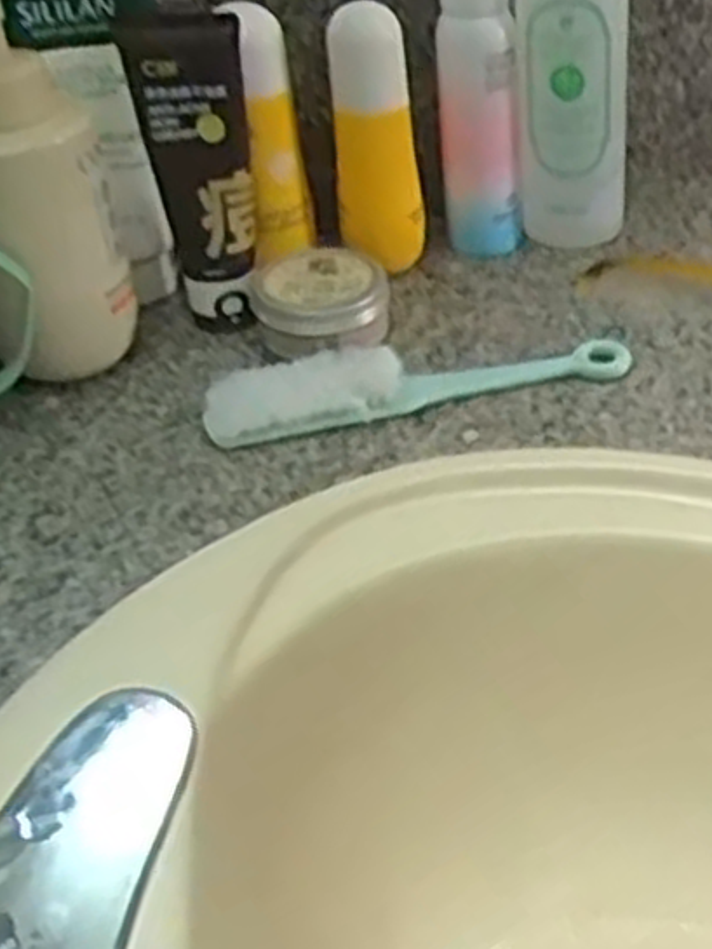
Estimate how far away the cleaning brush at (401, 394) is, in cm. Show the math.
Opposite edges: (200, 418), (623, 343)
True span across the line of sight ≈ 21.0 cm
Span in pixels = √((623 - 200)² + (418 - 343)²) = 430 px
Focal length ≈ 1200 px
Depth = focal length × true span / span in pixels = 1200 × 21.0 / 430 = 58.6 cm
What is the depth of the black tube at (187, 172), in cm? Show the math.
Opposite edges: (174, 11), (205, 328)
True span across the line of sight ≈ 16.0 cm
Span in pixels = √((205 - 174)² + (328 - 11)²) = 319 px
Depth = focal length × true span / span in pixels = 1200 × 16.0 / 319 = 60.2 cm
